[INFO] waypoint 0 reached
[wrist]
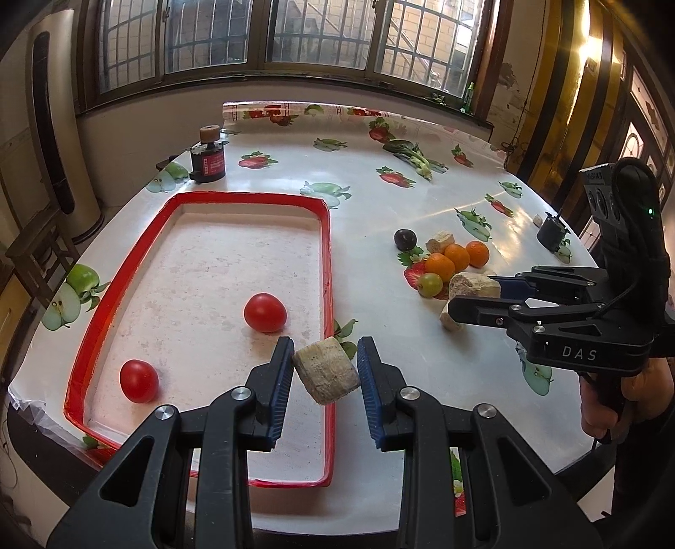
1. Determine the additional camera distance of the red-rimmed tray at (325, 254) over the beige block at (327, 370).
About 6.2 in
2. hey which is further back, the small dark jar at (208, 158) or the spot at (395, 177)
The spot at (395, 177)
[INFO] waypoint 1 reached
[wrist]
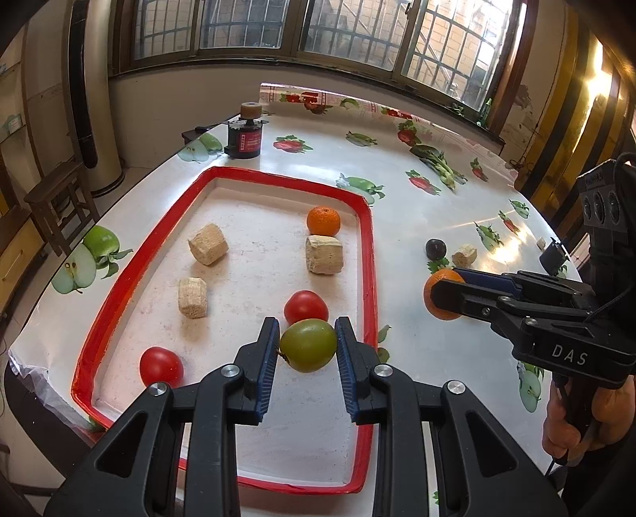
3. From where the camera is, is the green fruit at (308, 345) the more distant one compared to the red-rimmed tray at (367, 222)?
No
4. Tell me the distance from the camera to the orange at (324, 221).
About 9.8 in
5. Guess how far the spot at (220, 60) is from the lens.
About 40.1 in
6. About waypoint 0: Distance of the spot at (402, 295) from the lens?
About 10.4 in
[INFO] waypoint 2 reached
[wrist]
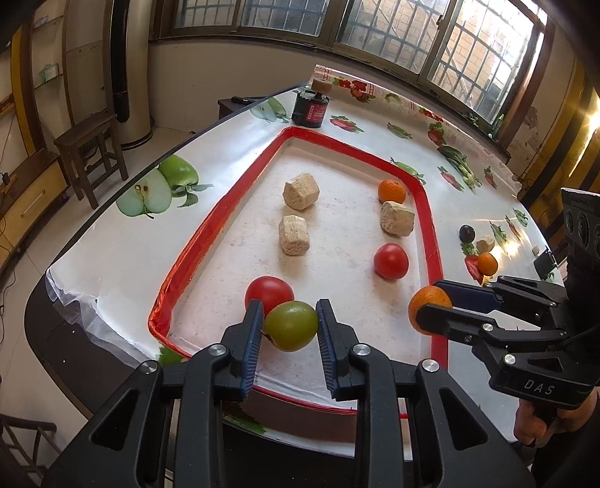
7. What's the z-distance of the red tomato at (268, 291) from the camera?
About 5.5 in
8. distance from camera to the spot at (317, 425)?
About 4.4 in
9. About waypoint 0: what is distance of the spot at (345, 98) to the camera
About 44.8 in
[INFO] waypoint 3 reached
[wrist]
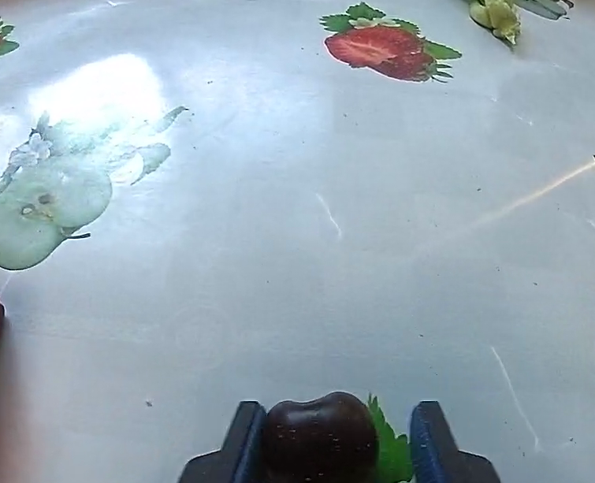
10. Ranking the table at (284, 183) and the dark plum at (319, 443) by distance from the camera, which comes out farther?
The table
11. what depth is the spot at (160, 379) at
About 5.3 in
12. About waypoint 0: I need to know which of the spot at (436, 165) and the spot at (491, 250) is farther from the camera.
The spot at (436, 165)
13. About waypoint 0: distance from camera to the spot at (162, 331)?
About 7.7 in
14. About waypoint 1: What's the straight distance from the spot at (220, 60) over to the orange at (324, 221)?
About 58.0 in
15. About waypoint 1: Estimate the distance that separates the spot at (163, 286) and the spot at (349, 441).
About 7.9 in
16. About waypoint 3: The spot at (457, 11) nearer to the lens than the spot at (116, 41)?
No
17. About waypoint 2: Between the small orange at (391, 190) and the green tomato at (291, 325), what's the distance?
About 8.6 in
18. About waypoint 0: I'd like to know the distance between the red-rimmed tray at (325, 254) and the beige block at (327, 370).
About 6.7 in
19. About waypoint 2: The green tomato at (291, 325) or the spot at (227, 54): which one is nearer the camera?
The green tomato at (291, 325)
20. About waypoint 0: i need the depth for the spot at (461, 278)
About 6.6 in
